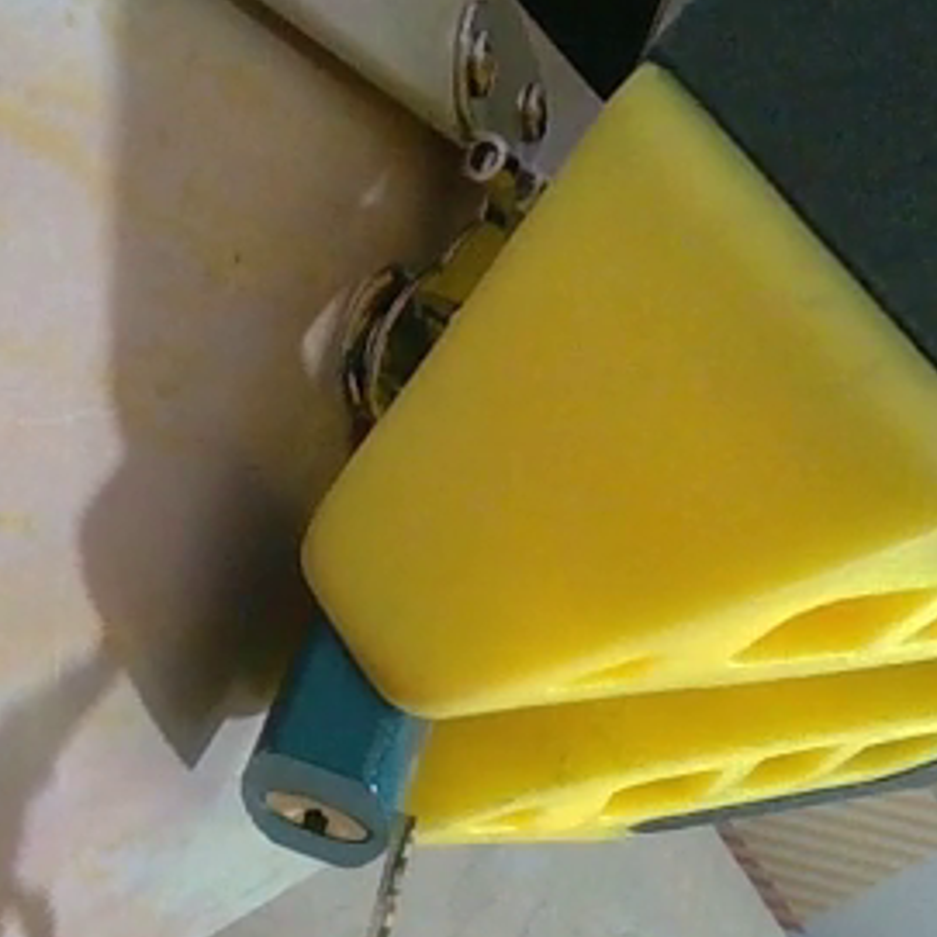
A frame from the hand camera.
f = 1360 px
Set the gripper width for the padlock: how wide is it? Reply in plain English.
The breadth of the padlock is about 1.1 centimeters.
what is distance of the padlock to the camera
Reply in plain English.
The range from the camera to the padlock is 8.7 centimeters.
